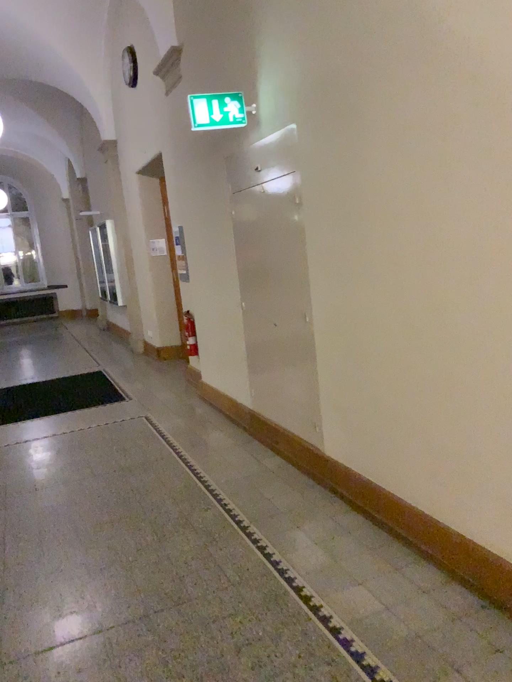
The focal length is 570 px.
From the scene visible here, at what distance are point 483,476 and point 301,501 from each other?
1.37 metres

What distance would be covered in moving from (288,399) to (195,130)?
75.6 inches

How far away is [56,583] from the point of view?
2793 mm

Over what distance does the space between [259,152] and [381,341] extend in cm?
168

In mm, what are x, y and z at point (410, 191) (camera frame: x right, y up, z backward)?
(664, 604, -2412)

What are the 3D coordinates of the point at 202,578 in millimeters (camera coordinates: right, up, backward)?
(-250, -1175, -2717)

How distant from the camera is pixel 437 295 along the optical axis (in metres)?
2.37

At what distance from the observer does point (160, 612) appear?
249 cm

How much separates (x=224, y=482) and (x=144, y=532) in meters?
0.73

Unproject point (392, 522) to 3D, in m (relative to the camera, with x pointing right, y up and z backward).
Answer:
(0.70, -0.97, -2.90)

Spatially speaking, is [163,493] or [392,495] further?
[163,493]

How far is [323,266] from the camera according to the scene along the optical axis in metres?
3.20

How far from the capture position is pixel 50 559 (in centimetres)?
302

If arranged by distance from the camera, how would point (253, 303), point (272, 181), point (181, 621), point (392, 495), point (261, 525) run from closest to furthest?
point (181, 621) < point (392, 495) < point (261, 525) < point (272, 181) < point (253, 303)

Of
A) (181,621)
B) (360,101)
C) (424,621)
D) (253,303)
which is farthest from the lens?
(253,303)

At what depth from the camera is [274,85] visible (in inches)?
134

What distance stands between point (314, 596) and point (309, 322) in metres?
1.57

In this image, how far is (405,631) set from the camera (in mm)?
2205

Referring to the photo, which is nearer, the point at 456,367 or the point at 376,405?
the point at 456,367

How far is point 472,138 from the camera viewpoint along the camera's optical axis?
2.05 meters

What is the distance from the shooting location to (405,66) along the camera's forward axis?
7.61ft

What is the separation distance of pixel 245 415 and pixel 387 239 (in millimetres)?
2475

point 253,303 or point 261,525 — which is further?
point 253,303
